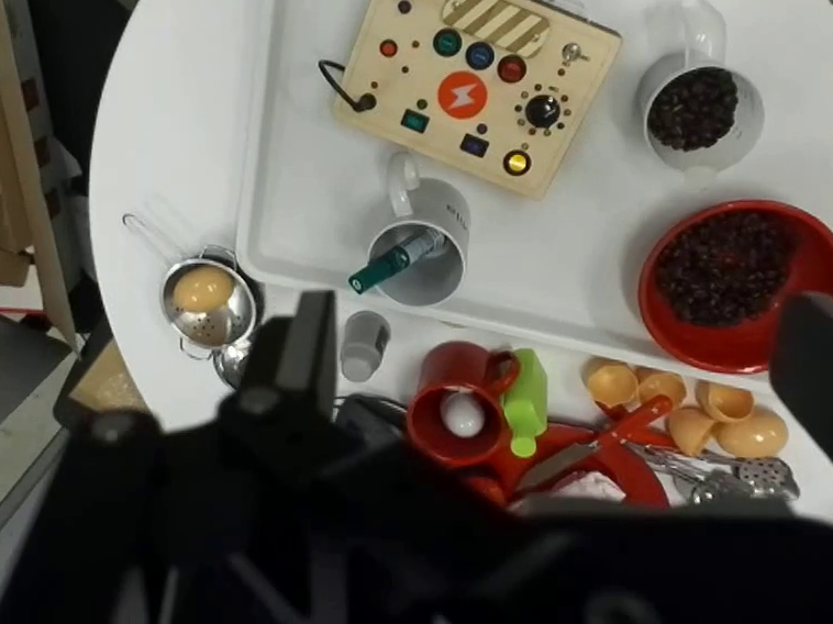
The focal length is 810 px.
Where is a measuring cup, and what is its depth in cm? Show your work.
Location: (685, 18)
Endpoints: (652, 10), (727, 168)
Size in the image = √((727 − 652)² + (168 − 10)²) = 175 px
Real size ≈ 14.7 cm
Depth = focal length × real size ÷ size in the image = 810 × 14.7 ÷ 175 = 68.0 cm
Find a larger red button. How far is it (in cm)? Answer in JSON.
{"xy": [459, 89], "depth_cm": 65.4}
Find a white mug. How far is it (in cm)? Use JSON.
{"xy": [425, 199], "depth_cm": 70.1}
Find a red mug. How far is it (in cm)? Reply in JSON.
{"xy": [474, 369], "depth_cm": 77.7}
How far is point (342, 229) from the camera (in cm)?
76.1
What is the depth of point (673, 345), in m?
0.726
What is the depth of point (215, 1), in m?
0.694
